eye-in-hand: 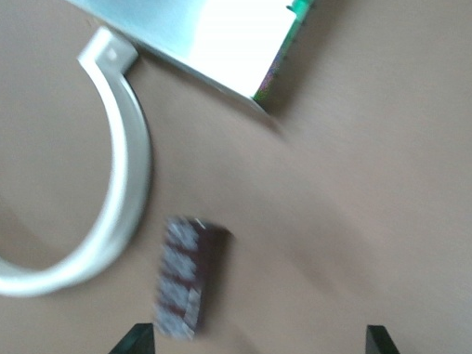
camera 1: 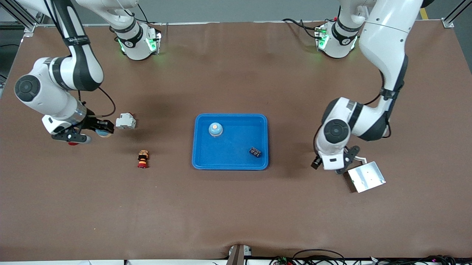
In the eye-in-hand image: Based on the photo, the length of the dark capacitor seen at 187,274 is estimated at 0.06 m.
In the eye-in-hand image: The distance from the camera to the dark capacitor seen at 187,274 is 0.19 m.
